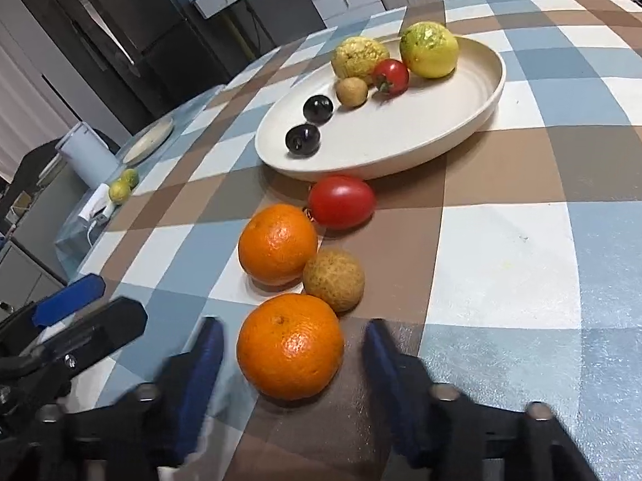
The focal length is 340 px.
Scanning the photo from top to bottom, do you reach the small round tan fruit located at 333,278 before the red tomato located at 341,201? No.
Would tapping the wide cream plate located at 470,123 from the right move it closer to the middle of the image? Yes.
